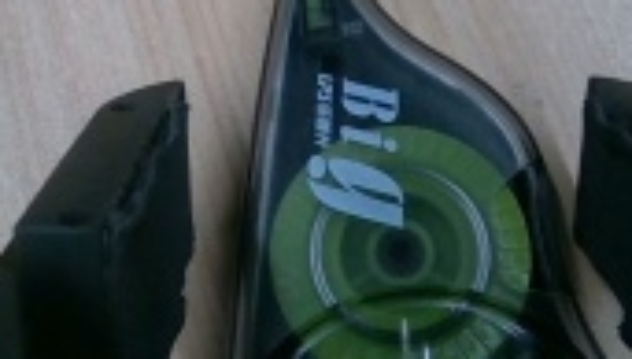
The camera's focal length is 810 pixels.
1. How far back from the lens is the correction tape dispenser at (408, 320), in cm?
About 9.4 cm from the camera.
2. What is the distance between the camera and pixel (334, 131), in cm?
About 9.8 cm from the camera.
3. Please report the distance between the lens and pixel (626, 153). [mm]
It's about 80 mm away.
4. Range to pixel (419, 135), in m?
0.098 m, roughly.
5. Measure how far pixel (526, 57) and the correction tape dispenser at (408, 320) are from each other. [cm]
About 4.3 cm apart.
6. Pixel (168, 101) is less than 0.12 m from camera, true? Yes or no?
Yes.
